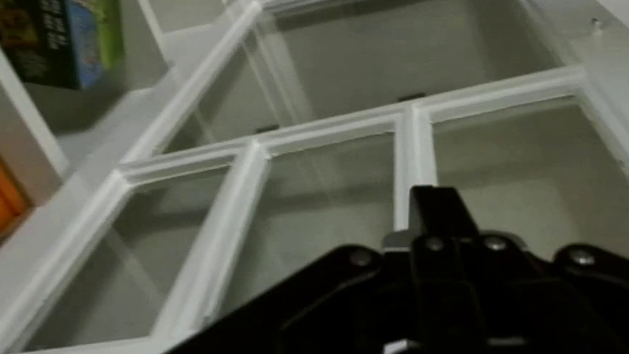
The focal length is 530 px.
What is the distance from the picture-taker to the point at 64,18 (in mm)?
597

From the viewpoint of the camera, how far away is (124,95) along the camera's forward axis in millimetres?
784

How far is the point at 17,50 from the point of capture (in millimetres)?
630

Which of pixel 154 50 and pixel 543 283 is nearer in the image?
pixel 543 283

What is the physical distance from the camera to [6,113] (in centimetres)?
45.9

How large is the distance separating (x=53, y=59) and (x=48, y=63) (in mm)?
11

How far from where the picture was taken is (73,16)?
0.604 meters

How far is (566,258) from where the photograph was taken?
120 millimetres

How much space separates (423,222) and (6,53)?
644 millimetres

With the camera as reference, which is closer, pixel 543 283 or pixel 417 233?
pixel 543 283

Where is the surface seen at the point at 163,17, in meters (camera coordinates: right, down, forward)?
(-0.285, -0.303, 1.009)

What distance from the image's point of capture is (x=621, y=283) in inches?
4.29

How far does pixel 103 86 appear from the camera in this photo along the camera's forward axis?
2.521ft

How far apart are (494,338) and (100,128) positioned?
688 mm

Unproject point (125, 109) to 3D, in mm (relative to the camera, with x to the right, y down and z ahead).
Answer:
(-263, -95, 751)

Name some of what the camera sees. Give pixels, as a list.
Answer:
- white wooden-framed glass door [373, 115]

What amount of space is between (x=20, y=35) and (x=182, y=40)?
0.364m
